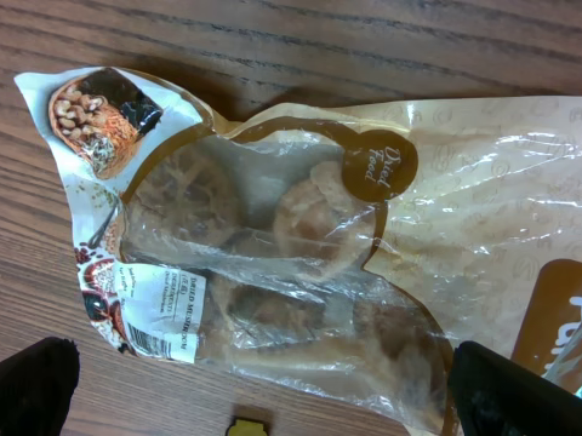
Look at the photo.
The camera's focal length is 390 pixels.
**Question:** In this picture, how far from the camera is the snack bag at (341, 218)? In millimeters, please. Reply in plain English.
**Answer:** About 129 mm from the camera.

**Question:** how far away is the spot at pixel (11, 234) from the camera in this shot
In millimeters, please. Reply in plain English.
**Answer:** That's 174 mm.

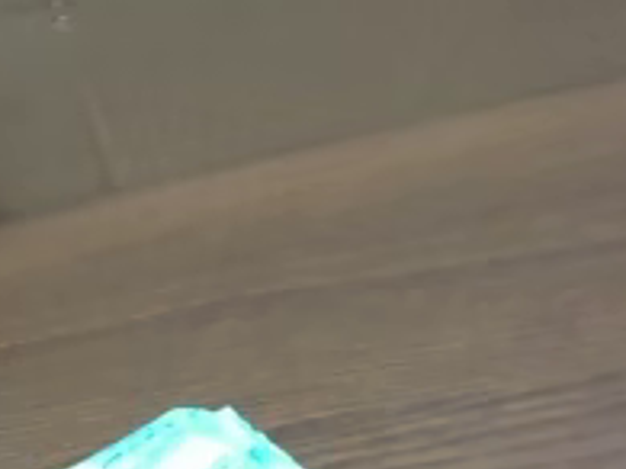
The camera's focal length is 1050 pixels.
**Question:** In this picture, how far from the camera is the spot at pixel (380, 303)? In millimeters, please. Reply in plain English.
**Answer:** About 468 mm from the camera.

**Question:** how far away is the spot at pixel (335, 258) from the camera in this shot
In millimeters, please. Reply in plain English.
**Answer:** That's 510 mm.

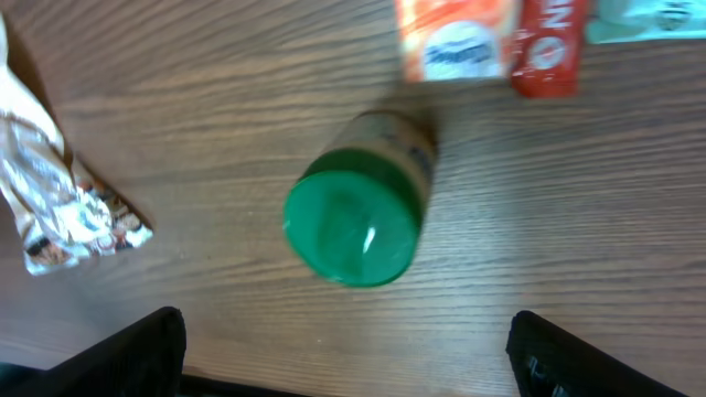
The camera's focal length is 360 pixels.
**Question:** In this picture, how far from the camera is the jar at (355, 225)? In millimeters, please. Reply in plain English.
**Answer:** About 147 mm from the camera.

**Question:** how far away is the spot at pixel (643, 151) from the camera in this shot
In millimeters, please. Reply in plain English.
**Answer:** That's 183 mm.

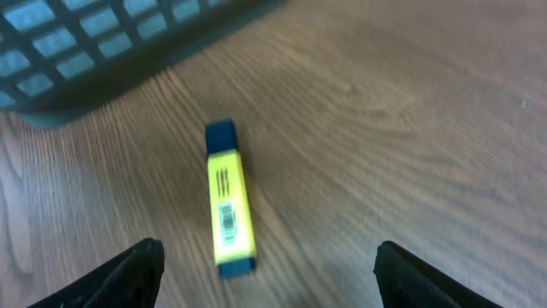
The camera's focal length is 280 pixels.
**Question:** In this picture, how far from the camera is the yellow highlighter at (229, 210)? In millimeters, please. Reply in plain English.
**Answer:** About 179 mm from the camera.

**Question:** how far away is the spot at pixel (167, 246) from the camera in this shot
In millimeters, please. Reply in plain English.
**Answer:** That's 188 mm.

